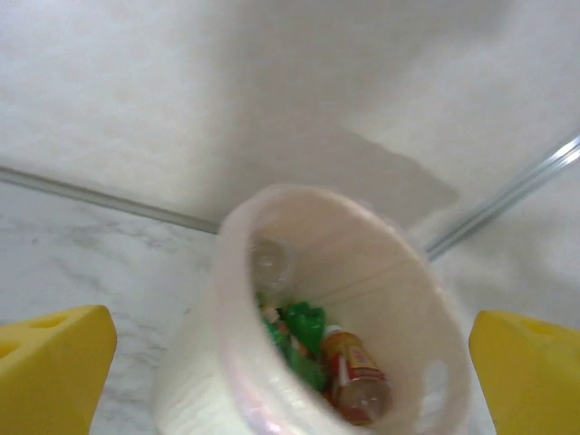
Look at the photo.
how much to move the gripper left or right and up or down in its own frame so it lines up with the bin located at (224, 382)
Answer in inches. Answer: Shift 2.1 in to the left and 7.2 in down.
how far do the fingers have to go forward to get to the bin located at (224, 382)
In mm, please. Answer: Roughly 110 mm.
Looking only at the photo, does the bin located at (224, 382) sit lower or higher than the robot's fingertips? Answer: In the photo, the bin located at (224, 382) appears lower than the robot's fingertips.
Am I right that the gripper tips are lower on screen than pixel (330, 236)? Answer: Yes.
